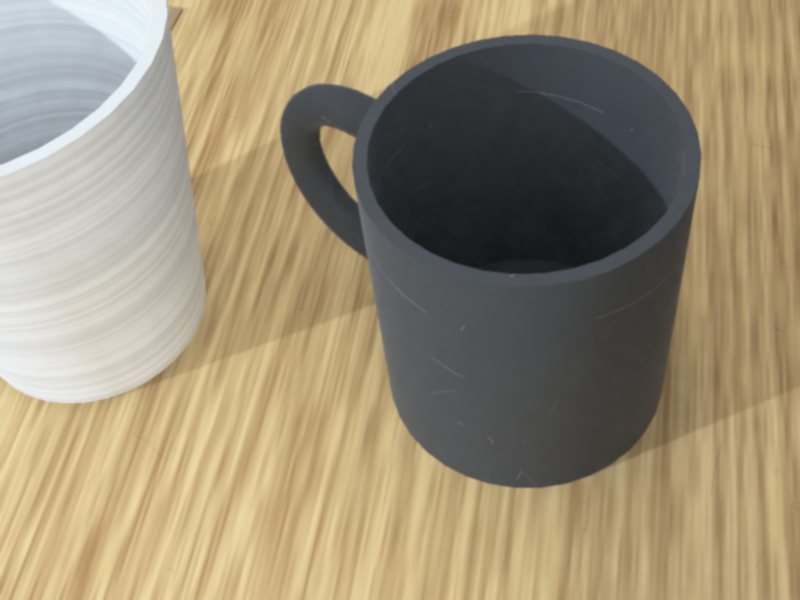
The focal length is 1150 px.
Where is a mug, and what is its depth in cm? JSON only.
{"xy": [514, 201], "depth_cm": 29.2}
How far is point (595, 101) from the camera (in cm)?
25.7
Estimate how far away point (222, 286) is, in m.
0.32
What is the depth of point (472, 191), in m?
0.29
